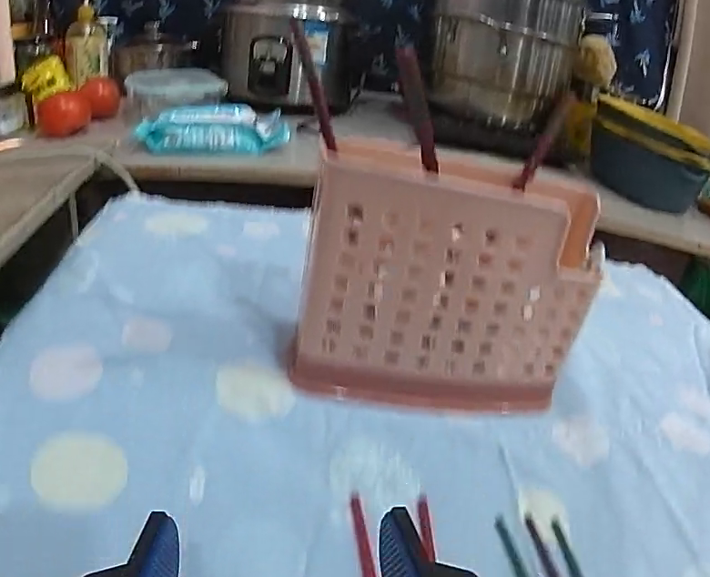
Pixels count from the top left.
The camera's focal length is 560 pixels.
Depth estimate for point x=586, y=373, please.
Around 42.0 cm
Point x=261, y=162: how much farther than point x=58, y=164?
Around 14.7 cm
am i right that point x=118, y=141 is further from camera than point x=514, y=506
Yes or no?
Yes
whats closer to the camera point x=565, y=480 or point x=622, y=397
Point x=565, y=480
